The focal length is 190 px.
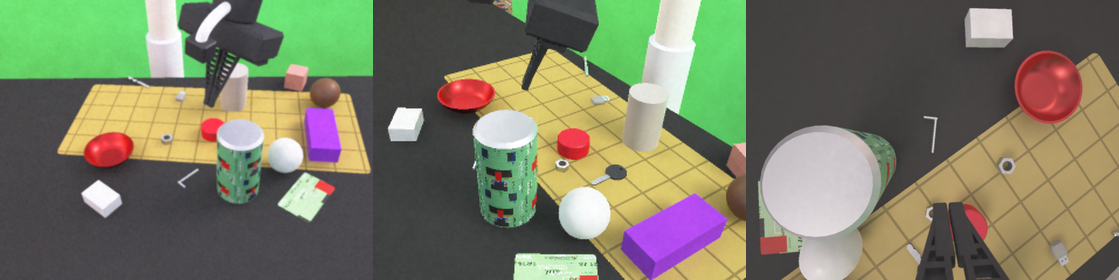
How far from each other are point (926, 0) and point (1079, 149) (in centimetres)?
28.0

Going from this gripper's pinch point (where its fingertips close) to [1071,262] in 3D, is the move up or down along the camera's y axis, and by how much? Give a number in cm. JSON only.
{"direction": "down", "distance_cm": 12.4}

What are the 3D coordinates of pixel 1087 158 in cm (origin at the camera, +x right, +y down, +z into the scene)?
(21.0, 2.5, 25.8)

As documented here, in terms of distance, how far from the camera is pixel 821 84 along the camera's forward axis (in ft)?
0.728

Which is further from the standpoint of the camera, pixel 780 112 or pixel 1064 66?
pixel 1064 66

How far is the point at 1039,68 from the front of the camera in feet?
0.803

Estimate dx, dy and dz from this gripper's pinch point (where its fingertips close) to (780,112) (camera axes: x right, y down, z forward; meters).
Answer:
(-0.181, -0.070, 0.109)

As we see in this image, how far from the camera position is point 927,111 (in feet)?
0.772

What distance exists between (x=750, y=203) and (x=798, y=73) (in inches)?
6.09

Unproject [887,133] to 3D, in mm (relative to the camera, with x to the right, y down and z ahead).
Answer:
(-54, -7, 230)

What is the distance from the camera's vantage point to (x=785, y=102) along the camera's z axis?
21.7 cm

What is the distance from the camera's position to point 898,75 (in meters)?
0.232

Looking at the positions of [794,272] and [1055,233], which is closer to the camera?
[794,272]

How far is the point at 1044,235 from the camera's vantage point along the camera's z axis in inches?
9.85

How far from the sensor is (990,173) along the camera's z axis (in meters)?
0.243

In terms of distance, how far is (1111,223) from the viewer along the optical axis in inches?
10.28

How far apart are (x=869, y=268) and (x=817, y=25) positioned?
0.958 ft

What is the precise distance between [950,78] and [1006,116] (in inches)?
3.38

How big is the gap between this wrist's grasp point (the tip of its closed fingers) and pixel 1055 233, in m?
0.227

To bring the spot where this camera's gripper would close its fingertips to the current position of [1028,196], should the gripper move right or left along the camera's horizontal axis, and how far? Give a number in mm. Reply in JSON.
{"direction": "right", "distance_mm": 117}

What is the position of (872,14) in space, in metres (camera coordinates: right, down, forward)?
(-0.073, -0.151, 0.229)

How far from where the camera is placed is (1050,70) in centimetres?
24.5

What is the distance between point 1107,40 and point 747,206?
0.498 m

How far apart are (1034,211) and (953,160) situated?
0.129 meters

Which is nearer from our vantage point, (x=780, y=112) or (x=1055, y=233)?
(x=780, y=112)
